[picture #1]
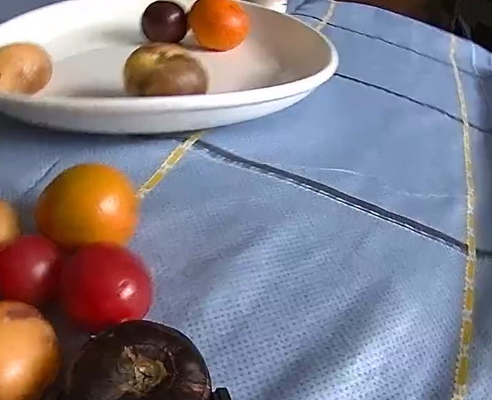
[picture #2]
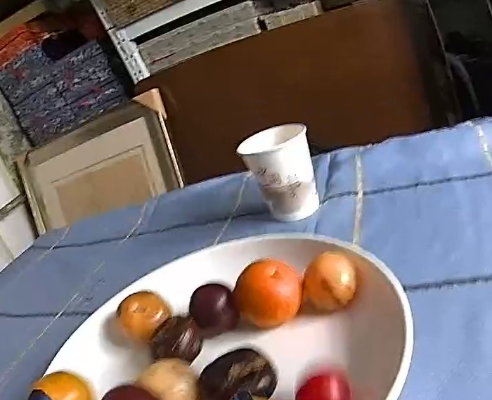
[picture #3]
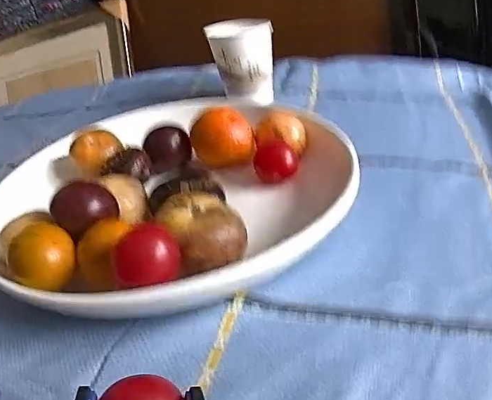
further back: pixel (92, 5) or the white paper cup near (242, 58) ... Pixel (92, 5)
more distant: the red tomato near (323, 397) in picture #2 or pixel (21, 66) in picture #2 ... Pixel (21, 66) in picture #2
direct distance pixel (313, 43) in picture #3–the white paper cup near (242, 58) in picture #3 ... 84.1 centimetres
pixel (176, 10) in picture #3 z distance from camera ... 123.1 centimetres
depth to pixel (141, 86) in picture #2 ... 134.5 centimetres
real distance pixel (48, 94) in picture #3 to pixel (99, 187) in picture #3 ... 51.2 centimetres
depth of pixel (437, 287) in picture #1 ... 17.7 centimetres
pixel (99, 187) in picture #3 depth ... 22.8 centimetres
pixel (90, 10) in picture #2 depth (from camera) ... 148.3 centimetres
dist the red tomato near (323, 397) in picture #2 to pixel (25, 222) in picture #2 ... 163.2 centimetres
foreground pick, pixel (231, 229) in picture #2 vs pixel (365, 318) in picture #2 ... Pixel (365, 318) in picture #2
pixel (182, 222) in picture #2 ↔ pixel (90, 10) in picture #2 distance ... 131.0 centimetres
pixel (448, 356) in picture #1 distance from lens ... 14.9 centimetres
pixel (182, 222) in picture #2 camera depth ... 54.1 centimetres
